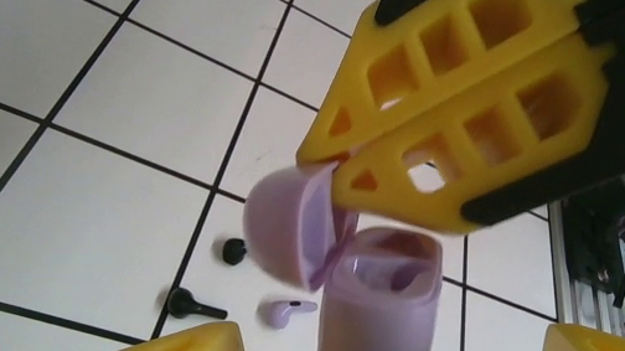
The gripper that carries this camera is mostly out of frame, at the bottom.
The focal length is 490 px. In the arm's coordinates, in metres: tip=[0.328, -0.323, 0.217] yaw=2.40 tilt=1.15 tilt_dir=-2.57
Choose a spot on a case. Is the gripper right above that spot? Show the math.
Case: at (377, 319)
Where the gripper would land: (394, 346)
Error right in the image ≈ -0.011 m
Error up in the image ≈ -0.001 m
Image right, in the arm's axes = (cos(yaw), sin(yaw)) = (cos(2.40), sin(2.40)) = (-0.737, 0.675)
Image up, in the arm's axes = (-sin(yaw), cos(yaw)) = (-0.675, -0.737)
Move = error right * image right + error up * image up = -0.011 * (-0.737, 0.675) + (-0.001) * (-0.675, -0.737) = (0.009, -0.007) m
Goal = tip + move = (0.328, -0.323) + (0.009, -0.007) = (0.337, -0.330) m
Length of the move = sqrt(0.009^2 + (-0.007)^2) = 0.011 m
Lined up (within 0.02 m)? 0.011 < 0.02, so yes
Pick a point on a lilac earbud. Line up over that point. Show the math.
Lilac earbud: at (284, 313)
Where the gripper would land: (394, 346)
Error right in the image ≈ 0.041 m (measured in the arm's xy plane; from this camera angle, the point appears left of the landing spot)
Error up in the image ≈ 0.073 m
Image right, in the arm's axes = (cos(yaw), sin(yaw)) = (cos(2.40), sin(2.40)) = (-0.737, 0.675)
Image up, in the arm's axes = (-sin(yaw), cos(yaw)) = (-0.675, -0.737)
Move = error right * image right + error up * image up = 0.041 * (-0.737, 0.675) + 0.073 * (-0.675, -0.737) = (-0.079, -0.026) m
Goal = tip + move = (0.328, -0.323) + (-0.079, -0.026) = (0.249, -0.349) m
Length of the move = sqrt((-0.079)^2 + (-0.026)^2) = 0.083 m
Lined up before the move (within 0.02 m)? 0.083 >= 0.02, so no
